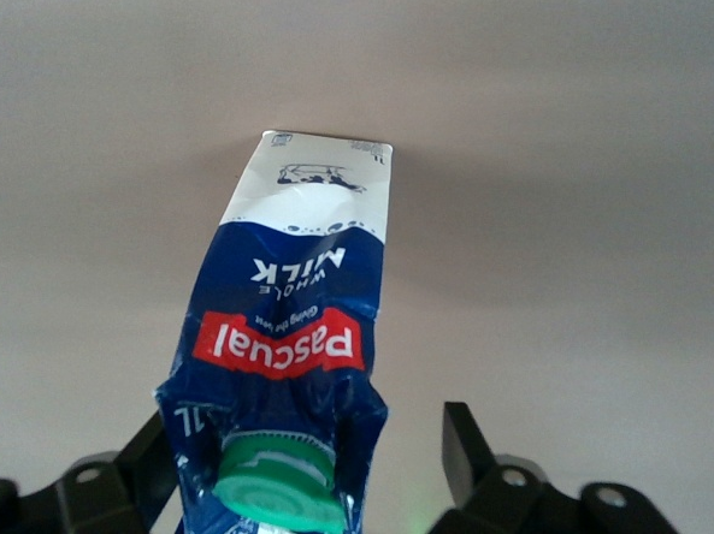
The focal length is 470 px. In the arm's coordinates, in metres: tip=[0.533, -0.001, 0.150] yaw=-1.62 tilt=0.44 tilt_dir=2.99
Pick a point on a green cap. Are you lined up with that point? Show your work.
Green cap: pixel (275, 479)
Spot straight below the gripper: (343, 214)
Gap right in the picture ≈ -0.006 m
Gap up in the picture ≈ 0.031 m (as if seen from straight overhead; perspective puts the point's pixel below the landing spot)
Picture right, in the arm's axes = (cos(yaw), sin(yaw)) = (cos(-1.62), sin(-1.62)) = (-0.049, -0.999)
Picture up, in the arm's axes = (-sin(yaw), cos(yaw)) = (0.999, -0.049)
Move = gap right × picture right + gap up × picture up = -0.006 × (-0.049, -0.999) + 0.031 × (0.999, -0.049) = (0.031, 0.004) m
New position = tip + move = (0.533, -0.001) + (0.031, 0.004) = (0.564, 0.003) m
Length of the move = √(0.031² + 0.004²) = 0.031 m
Lined up (within 0.02 m)? 0.031 ≥ 0.02, so no
